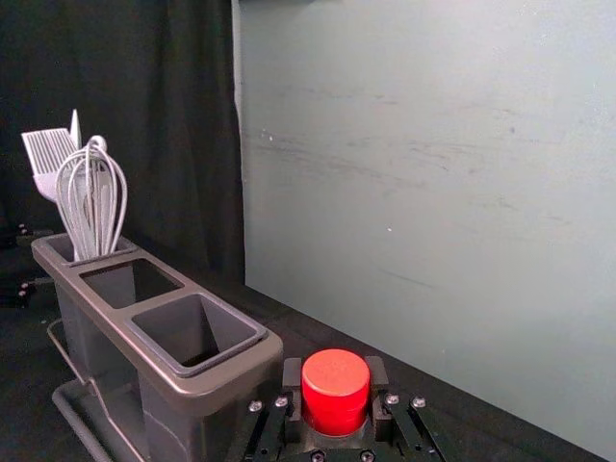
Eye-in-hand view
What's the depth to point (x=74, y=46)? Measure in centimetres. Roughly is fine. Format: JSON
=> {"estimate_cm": 72}
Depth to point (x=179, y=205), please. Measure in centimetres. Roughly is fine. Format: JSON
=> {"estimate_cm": 94}
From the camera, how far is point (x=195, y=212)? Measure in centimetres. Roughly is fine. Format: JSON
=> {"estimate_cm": 96}
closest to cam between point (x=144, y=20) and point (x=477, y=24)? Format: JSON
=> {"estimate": "point (x=477, y=24)"}
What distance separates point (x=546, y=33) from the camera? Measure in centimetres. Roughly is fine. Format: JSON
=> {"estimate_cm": 52}
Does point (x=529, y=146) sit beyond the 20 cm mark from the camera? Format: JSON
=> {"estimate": true}
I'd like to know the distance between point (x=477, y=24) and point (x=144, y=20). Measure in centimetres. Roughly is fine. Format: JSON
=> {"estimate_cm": 63}
